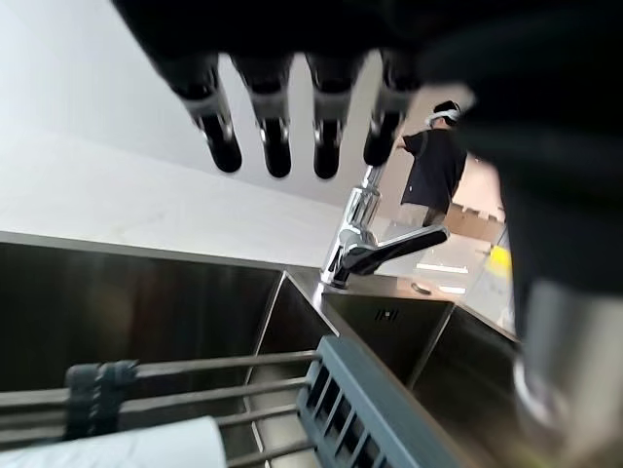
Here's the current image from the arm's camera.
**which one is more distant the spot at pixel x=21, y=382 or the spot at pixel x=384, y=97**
The spot at pixel x=21, y=382

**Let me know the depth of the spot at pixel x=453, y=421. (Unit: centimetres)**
Roughly 52.7 cm

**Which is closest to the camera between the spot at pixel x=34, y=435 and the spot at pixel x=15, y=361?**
The spot at pixel x=34, y=435

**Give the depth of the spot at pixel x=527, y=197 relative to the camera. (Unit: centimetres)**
Roughly 7.1 cm

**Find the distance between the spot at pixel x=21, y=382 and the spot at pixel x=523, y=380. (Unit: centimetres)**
Roughly 40.9 cm

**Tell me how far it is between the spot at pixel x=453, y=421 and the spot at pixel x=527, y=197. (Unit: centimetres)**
Roughly 57.9 cm

